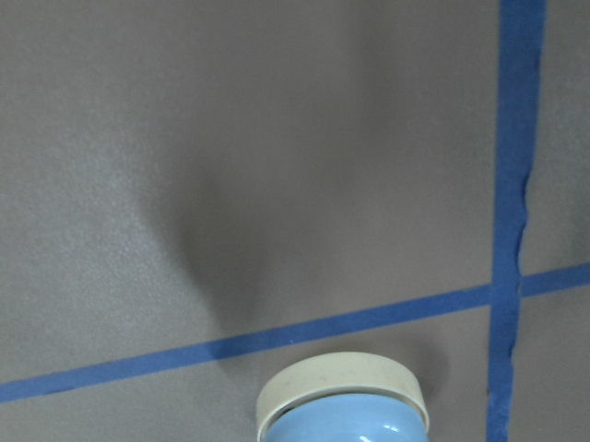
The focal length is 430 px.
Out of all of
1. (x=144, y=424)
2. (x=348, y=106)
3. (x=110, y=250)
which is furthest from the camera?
(x=144, y=424)

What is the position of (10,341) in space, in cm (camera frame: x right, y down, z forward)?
(-10.3, 4.3, 15.5)

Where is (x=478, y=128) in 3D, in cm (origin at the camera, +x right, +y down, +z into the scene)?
(5.1, -2.6, 11.9)

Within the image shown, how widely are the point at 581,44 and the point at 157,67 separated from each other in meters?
0.11

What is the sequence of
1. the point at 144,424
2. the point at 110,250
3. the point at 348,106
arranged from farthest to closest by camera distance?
the point at 144,424, the point at 110,250, the point at 348,106

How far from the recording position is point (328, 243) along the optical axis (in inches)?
5.42

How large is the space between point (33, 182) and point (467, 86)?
0.398ft

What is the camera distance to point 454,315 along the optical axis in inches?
6.36

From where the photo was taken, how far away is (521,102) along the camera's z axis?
11.6cm

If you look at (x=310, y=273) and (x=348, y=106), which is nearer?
(x=348, y=106)

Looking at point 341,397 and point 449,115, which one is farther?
point 341,397

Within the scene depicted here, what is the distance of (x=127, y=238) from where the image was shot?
133 mm

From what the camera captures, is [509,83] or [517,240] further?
[517,240]

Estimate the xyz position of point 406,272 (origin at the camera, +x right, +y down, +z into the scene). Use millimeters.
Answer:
(38, 17, 147)

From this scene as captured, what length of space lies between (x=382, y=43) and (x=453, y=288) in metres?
0.09

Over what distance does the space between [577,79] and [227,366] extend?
5.91 inches

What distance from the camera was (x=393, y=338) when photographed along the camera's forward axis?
16.7cm

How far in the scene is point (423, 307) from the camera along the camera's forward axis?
0.516 ft

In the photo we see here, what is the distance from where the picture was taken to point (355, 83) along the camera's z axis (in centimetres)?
10.8

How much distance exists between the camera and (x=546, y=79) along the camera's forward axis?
11.3 cm

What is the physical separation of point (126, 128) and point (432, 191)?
0.09m

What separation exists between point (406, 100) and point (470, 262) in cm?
6.6

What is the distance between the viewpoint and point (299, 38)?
0.10 metres
